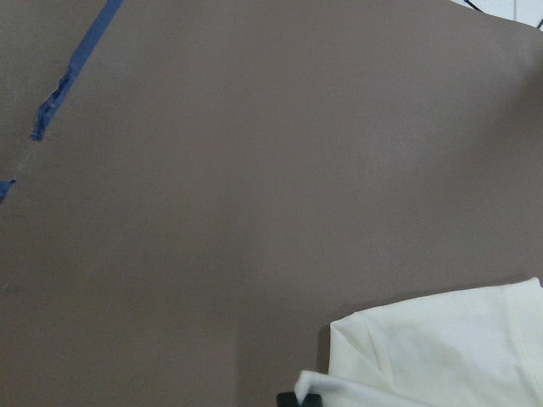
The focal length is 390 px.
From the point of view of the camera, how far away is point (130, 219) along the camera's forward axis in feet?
0.764

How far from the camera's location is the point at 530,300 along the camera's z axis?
0.871 feet

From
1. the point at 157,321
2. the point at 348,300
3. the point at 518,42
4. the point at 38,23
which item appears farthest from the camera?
the point at 518,42

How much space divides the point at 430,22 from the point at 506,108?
9.8 centimetres

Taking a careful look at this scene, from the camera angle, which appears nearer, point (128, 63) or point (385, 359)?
point (385, 359)

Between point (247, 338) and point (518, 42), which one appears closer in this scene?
point (247, 338)

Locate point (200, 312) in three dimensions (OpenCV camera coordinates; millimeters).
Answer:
(-40, 60, 222)

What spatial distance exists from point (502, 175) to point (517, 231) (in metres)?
0.044

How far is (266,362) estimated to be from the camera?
22.0 centimetres

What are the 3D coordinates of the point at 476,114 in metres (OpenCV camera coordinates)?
(0.164, -0.073, 0.316)

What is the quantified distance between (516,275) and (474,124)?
0.121 m

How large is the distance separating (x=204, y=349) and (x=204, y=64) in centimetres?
19.2

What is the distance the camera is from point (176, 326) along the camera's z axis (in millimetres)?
217

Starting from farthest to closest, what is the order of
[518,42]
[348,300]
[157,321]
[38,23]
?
[518,42] > [38,23] > [348,300] > [157,321]

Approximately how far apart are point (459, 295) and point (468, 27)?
243 millimetres

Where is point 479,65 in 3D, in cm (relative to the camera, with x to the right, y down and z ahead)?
(17.8, -12.0, 33.7)

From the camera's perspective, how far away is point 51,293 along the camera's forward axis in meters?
0.210

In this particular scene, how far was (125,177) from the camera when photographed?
0.241 meters

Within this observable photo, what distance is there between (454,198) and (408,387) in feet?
0.440

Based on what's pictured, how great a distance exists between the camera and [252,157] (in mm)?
263

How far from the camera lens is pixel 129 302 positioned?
0.711 ft

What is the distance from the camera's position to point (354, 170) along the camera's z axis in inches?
10.83

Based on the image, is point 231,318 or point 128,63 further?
point 128,63
